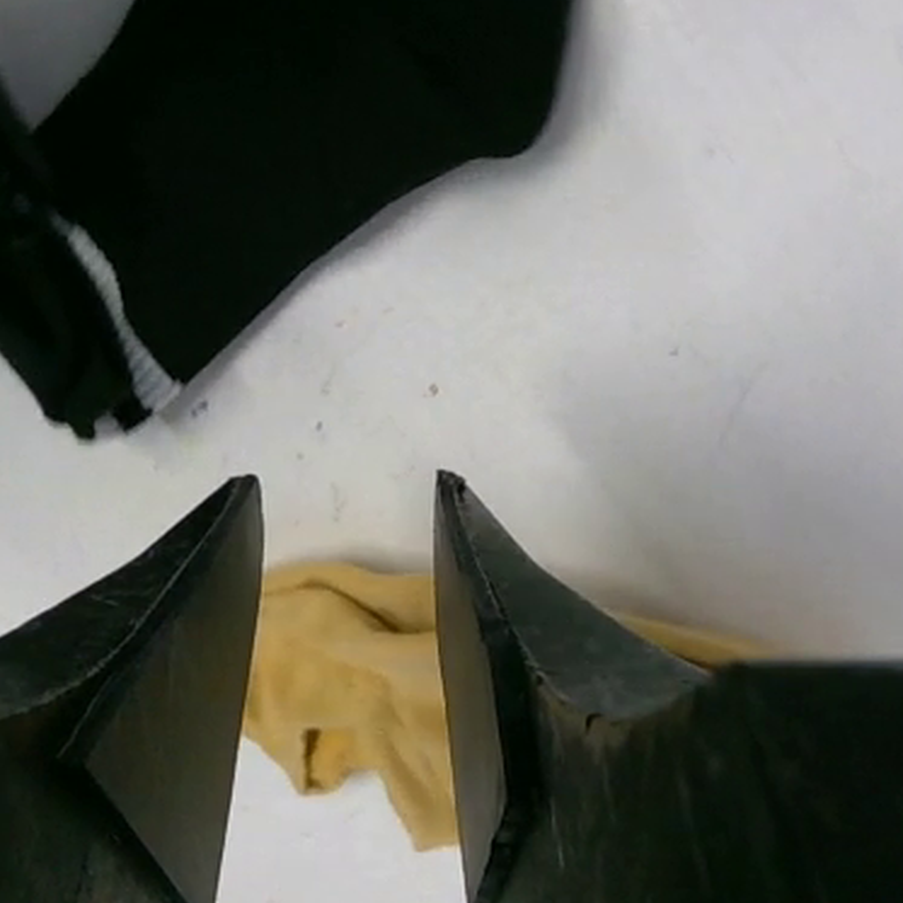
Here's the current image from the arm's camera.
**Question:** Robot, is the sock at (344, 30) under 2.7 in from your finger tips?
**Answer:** No

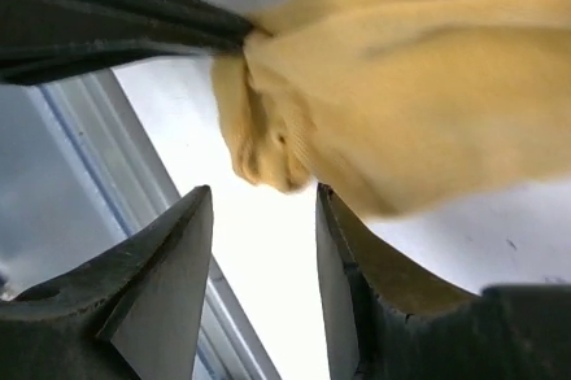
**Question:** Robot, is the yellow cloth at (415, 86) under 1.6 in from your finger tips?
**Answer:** No

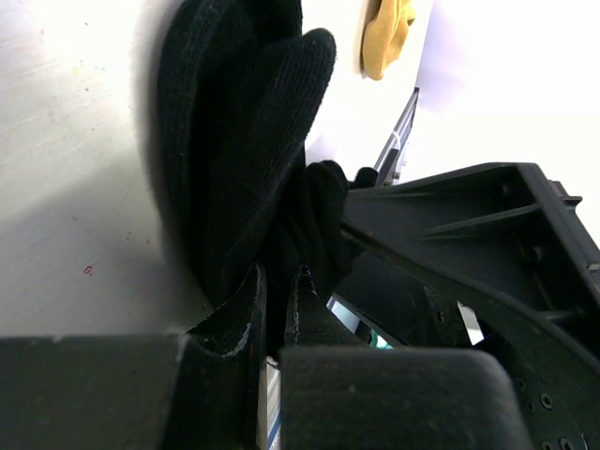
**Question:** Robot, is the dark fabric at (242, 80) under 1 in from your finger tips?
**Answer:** No

